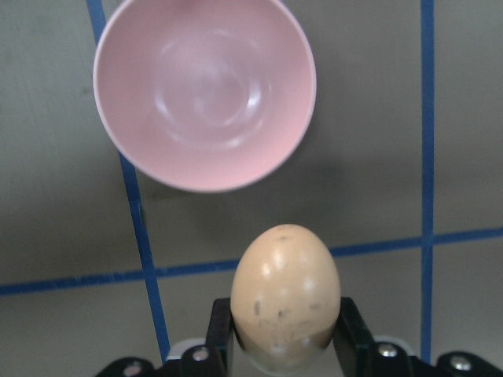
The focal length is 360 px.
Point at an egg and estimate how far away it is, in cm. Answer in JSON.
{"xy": [285, 294], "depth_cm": 13.3}
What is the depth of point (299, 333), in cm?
13.1
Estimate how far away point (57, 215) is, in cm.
30.1
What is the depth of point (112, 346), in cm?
33.6
